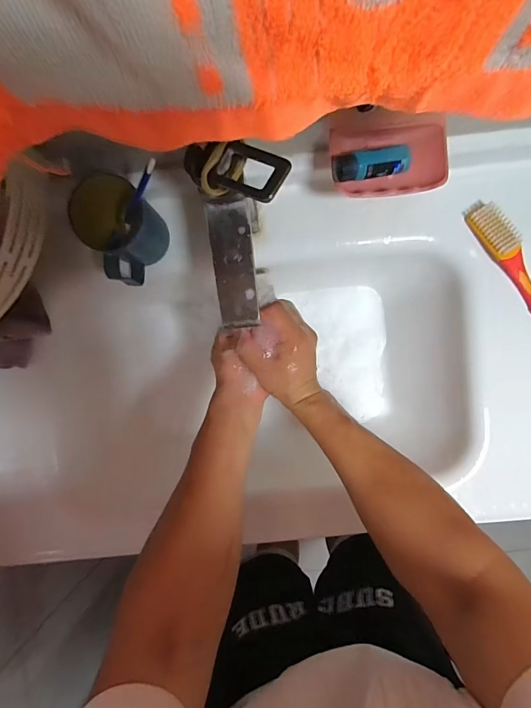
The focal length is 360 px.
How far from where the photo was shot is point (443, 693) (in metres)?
0.256

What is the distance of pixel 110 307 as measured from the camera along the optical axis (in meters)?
0.585

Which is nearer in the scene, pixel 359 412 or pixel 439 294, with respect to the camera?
pixel 439 294

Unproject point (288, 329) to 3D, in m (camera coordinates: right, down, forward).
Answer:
(0.030, -0.025, 0.409)

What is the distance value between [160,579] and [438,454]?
1.354 feet

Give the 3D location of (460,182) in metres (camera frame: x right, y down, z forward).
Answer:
(0.288, -0.245, 0.530)

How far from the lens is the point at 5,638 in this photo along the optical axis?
51.5cm

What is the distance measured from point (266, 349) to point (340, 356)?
0.788 ft

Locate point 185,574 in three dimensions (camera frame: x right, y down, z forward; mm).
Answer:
(-69, 200, 317)

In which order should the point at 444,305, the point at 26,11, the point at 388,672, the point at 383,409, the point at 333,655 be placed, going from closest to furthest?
1. the point at 26,11
2. the point at 388,672
3. the point at 333,655
4. the point at 444,305
5. the point at 383,409

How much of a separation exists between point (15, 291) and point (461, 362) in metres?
0.563

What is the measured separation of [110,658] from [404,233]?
25.23 inches

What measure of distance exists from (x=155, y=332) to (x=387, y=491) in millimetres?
461

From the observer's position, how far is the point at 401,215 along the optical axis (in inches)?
23.18

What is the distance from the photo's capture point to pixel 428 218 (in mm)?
574

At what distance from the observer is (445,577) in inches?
11.59

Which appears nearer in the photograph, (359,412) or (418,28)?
(418,28)

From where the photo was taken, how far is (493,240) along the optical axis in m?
0.456

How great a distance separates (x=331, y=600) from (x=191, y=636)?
1.504ft

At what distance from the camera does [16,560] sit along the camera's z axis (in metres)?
0.525

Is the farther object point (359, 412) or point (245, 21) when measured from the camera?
point (359, 412)

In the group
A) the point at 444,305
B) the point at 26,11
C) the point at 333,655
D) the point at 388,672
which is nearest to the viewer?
the point at 26,11

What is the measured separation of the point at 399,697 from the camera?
25.8 centimetres
